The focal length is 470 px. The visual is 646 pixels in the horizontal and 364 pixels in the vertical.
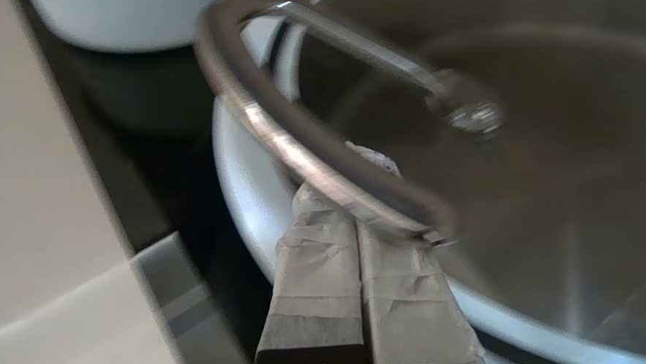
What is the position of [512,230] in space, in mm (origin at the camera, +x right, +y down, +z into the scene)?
(113, 29, 282)

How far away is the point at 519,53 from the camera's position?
333mm

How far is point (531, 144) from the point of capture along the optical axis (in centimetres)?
31.1

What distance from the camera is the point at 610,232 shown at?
269mm

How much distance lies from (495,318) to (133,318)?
0.699ft

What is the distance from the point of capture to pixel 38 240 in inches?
12.46

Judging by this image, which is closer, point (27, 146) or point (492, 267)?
point (492, 267)

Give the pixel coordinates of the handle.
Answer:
(281, 140)

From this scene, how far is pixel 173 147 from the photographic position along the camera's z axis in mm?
366

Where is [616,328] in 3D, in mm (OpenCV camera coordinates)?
(150, 75, 240)

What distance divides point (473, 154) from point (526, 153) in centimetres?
3.3

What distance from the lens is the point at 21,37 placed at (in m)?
0.509

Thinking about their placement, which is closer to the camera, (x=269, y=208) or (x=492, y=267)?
(x=269, y=208)

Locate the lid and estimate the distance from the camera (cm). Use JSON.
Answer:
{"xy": [575, 177], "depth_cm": 29.2}

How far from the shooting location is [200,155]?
1.175 ft

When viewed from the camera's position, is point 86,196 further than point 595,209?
Yes

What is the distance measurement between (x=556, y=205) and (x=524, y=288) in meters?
0.058

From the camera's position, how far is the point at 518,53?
0.333m

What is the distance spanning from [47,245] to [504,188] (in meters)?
0.304
